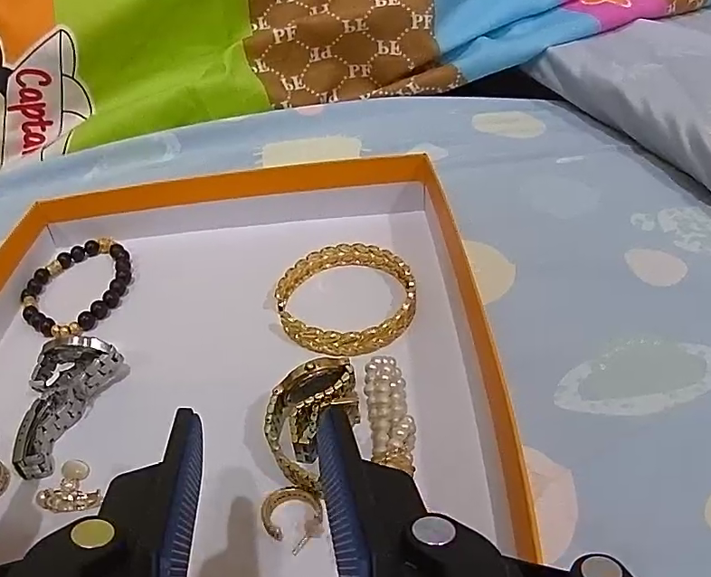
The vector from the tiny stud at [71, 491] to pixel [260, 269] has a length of 129mm.
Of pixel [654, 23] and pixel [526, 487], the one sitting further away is pixel [654, 23].
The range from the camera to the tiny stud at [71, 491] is 157mm.
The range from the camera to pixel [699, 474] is 149mm.
